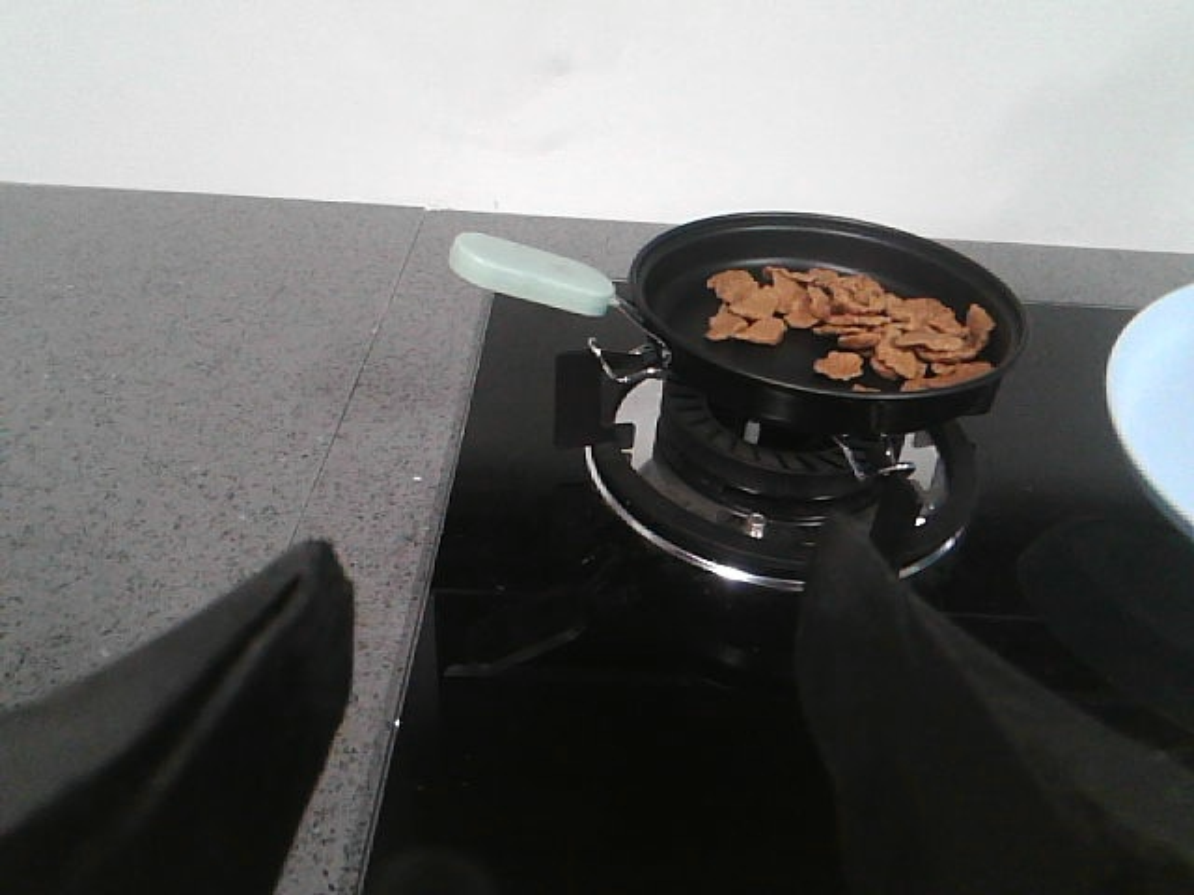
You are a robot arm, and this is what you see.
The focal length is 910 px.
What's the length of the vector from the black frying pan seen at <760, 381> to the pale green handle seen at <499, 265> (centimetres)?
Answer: 10.3 cm.
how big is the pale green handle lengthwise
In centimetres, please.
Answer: 6.5 cm.
